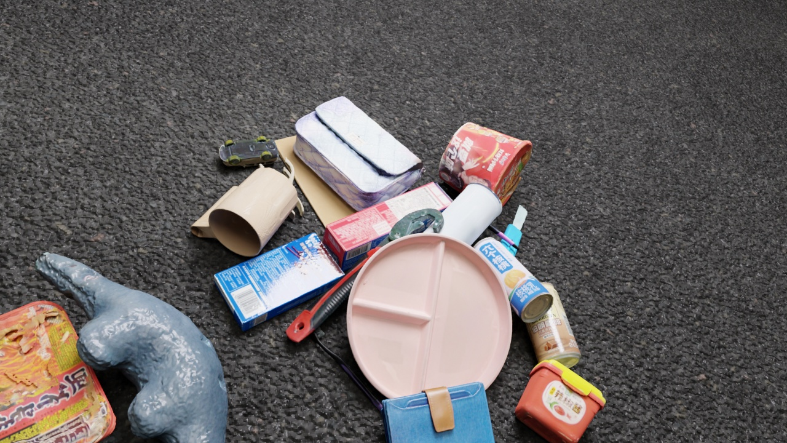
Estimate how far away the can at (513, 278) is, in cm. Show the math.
Edges: (478, 241), (544, 315)
Actual size ~ 14.1 cm
Apparent size = sqrt((544 - 478)**2 + (315 - 241)**2) = 99 px
Focal length ~ 560 px
Depth = focal length * actual size / apparent size = 560 * 14.1 / 99 = 79.8 cm
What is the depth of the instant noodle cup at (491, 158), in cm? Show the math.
Edges: (442, 153), (520, 178)
Actual size ~ 13.5 cm
Apparent size = sqrt((520 - 442)**2 + (178 - 153)**2) = 82 px
Depth = focal length * actual size / apparent size = 560 * 13.5 / 82 = 92.2 cm
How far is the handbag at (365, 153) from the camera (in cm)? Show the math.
Edges: (315, 107), (405, 192)
Actual size ~ 19.9 cm
Apparent size = sqrt((405 - 315)**2 + (192 - 107)**2) = 124 px
Depth = focal length * actual size / apparent size = 560 * 19.9 / 124 = 89.9 cm
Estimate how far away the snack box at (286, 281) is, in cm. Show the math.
Edges: (226, 303), (330, 253)
Actual size ~ 15.8 cm
Apparent size = sqrt((330 - 226)**2 + (303 - 253)**2) = 115 px
Depth = focal length * actual size / apparent size = 560 * 15.8 / 115 = 76.9 cm
